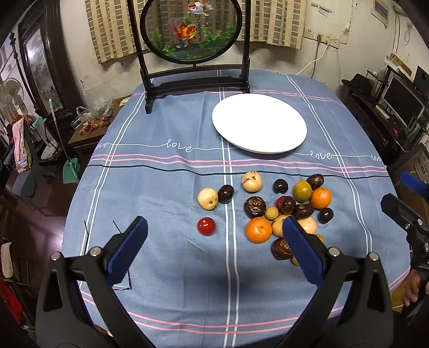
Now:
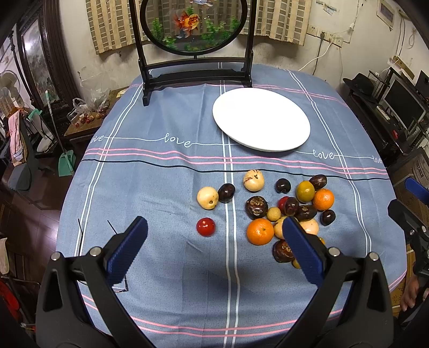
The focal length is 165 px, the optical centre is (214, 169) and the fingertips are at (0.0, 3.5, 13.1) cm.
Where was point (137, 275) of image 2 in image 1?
[140, 273]
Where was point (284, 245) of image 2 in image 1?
[282, 243]
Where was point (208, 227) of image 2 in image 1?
[208, 226]
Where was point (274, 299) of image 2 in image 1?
[274, 296]
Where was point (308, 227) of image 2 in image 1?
[305, 224]
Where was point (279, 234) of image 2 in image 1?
[278, 232]
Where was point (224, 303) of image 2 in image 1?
[224, 300]
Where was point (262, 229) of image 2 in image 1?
[259, 227]
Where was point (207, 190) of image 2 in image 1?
[207, 191]
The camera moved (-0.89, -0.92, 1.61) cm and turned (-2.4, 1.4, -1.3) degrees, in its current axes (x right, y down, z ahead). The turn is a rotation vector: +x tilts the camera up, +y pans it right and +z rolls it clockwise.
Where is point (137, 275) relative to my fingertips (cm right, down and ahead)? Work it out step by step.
Match in image 1: (140, 273)
Lens distortion: too large to triangulate
Depth ≈ 21.3 cm
Right of the camera ≈ -13.0 cm
Down from the camera ≈ 17.8 cm
Offset = (right, down, depth) - fingertips = (-13.0, 17.8, 21.3) - (0.0, 3.5, 13.1) = (-13.0, 14.3, 8.2) cm
Would the fingertips close on that exact spot? no
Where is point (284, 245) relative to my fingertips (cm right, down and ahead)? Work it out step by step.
Match in image 1: (282, 243)
Lens distortion: too large to triangulate
Depth ≈ 23.0 cm
Right of the camera ≈ 11.3 cm
Down from the camera ≈ 12.3 cm
Offset = (right, down, depth) - fingertips = (11.3, 12.3, 23.0) - (0.0, 3.5, 13.1) = (11.3, 8.8, 9.9) cm
Would the fingertips close on that exact spot? no
